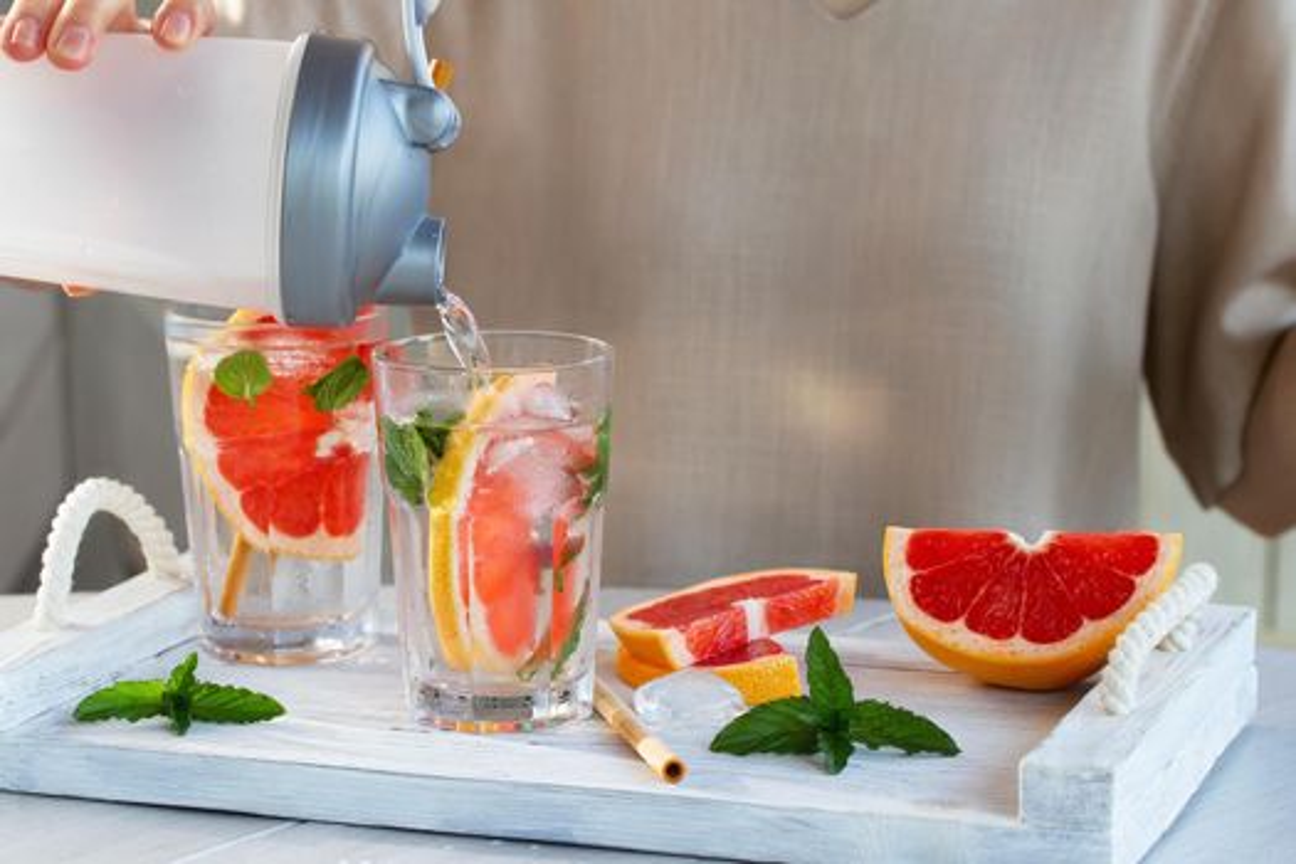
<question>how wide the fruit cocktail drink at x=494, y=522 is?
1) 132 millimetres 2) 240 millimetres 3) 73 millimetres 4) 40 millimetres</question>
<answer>3) 73 millimetres</answer>
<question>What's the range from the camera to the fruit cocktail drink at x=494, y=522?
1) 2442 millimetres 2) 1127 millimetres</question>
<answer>2) 1127 millimetres</answer>
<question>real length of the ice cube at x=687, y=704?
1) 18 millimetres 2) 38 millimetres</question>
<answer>2) 38 millimetres</answer>
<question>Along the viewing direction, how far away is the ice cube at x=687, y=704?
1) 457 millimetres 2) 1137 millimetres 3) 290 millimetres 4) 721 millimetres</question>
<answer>2) 1137 millimetres</answer>
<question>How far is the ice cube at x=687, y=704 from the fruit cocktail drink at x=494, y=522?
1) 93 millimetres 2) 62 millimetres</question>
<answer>1) 93 millimetres</answer>
